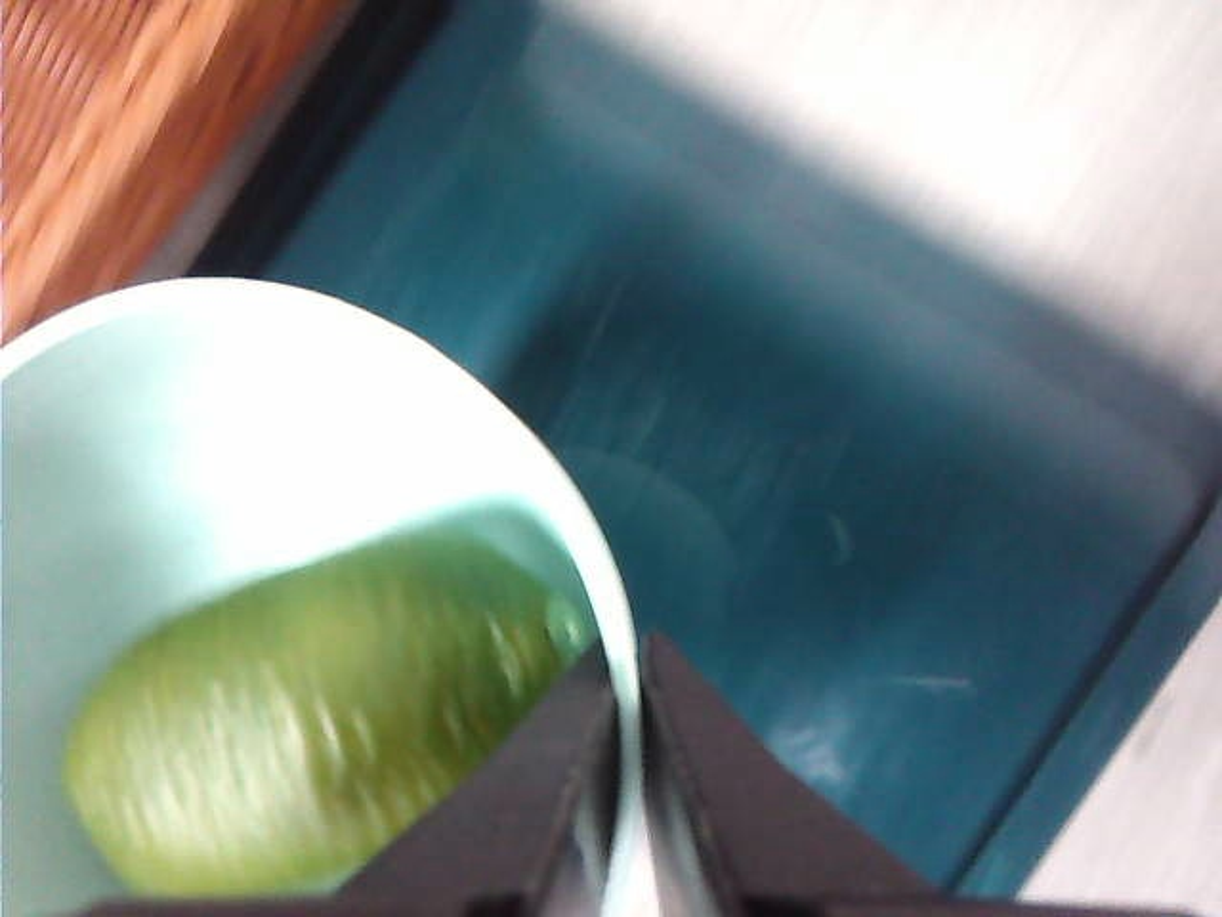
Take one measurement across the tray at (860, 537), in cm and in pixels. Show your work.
True size ≈ 27.1 cm
Edges: (298, 108), (1149, 696)
Apparent size = √((1149 - 298)² + (696 - 108)²) = 1034 px
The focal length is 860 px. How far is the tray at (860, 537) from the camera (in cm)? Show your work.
Depth = focal length × true size / apparent size = 860 × 27.1 / 1034 = 22.5 cm
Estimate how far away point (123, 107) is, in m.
0.189
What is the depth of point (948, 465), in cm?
21.2
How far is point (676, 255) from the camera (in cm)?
22.8
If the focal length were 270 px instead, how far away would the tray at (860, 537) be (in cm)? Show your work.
Depth = focal length × true size / apparent size = 270 × 27.1 / 1034 = 7.1 cm
